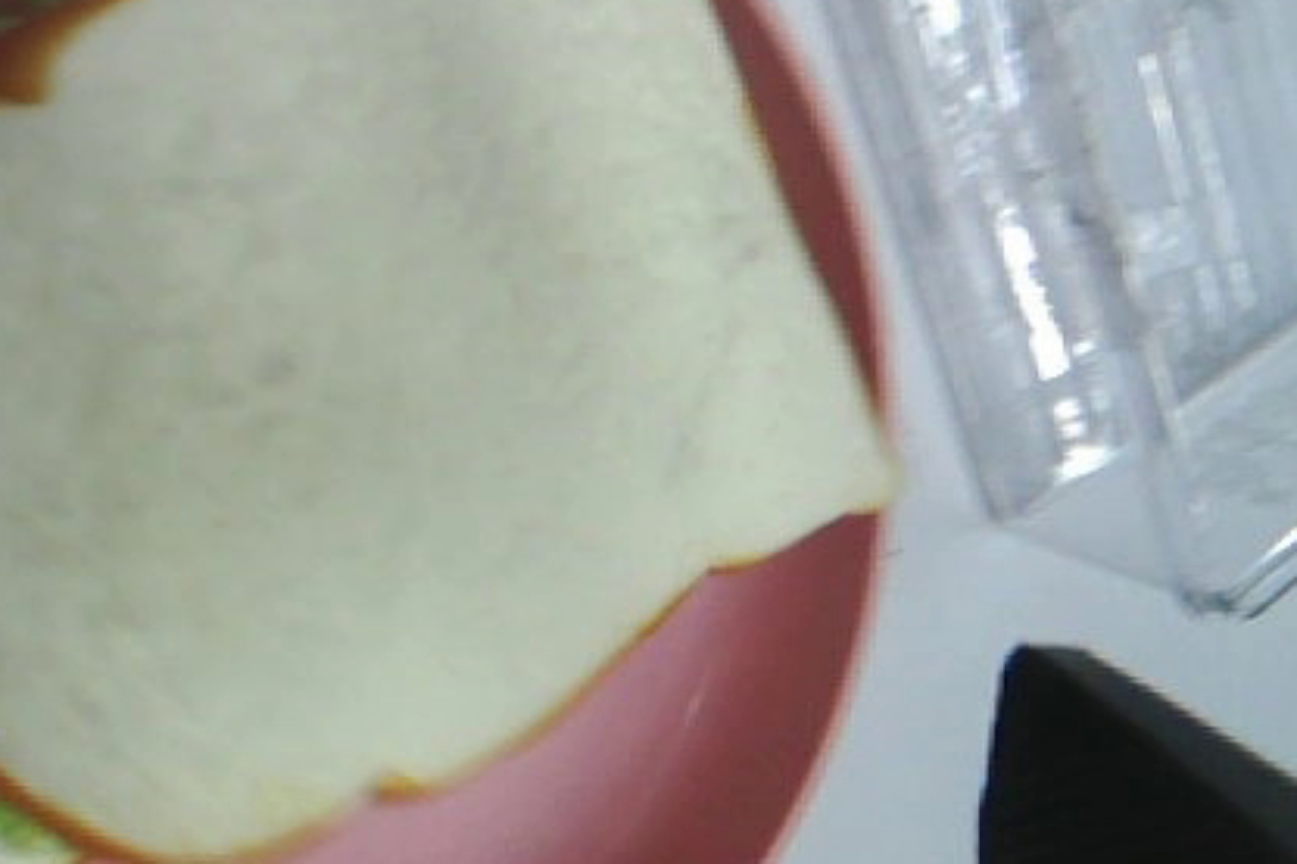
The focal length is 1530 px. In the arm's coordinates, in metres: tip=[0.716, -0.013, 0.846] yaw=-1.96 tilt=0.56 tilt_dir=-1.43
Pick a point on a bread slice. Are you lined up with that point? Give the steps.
Bread slice: at (322, 325)
Where the gripper would land: (174, 603)
Error right in the picture ≈ 0.017 m
Error up in the picture ≈ 0.030 m
Picture right, in the arm's axes = (cos(yaw), sin(yaw)) = (cos(-1.96), sin(-1.96)) = (-0.379, -0.925)
Picture up, in the arm's axes = (-sin(yaw), cos(yaw)) = (0.925, -0.379)
Move = error right × picture right + error up × picture up = 0.017 × (-0.379, -0.925) + 0.030 × (0.925, -0.379) = (0.021, -0.027) m
New position = tip + move = (0.716, -0.013) + (0.021, -0.027) = (0.737, -0.040) m
Length of the move = √(0.021² + (-0.027)²) = 0.034 m
Lined up (within 0.02 m)? 0.034 ≥ 0.02, so no
